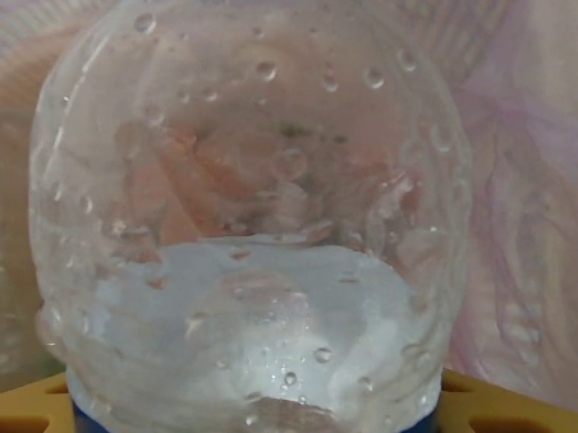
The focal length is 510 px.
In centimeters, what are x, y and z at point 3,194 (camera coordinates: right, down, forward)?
(-12.1, -0.9, 20.5)

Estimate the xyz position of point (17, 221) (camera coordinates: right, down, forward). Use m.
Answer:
(-0.117, 0.002, 0.209)

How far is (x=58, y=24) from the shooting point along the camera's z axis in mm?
218

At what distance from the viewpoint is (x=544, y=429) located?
72 millimetres

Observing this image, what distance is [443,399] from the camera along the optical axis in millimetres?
78

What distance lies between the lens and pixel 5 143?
8.14 inches

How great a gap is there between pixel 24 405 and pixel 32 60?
203mm

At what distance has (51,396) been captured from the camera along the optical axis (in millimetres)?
75

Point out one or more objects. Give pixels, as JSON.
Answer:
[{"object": "water bottle", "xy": [248, 231]}]

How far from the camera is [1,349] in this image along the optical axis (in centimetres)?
21.1

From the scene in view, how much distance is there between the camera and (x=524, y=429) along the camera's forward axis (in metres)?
0.074

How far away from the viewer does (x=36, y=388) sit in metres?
0.078
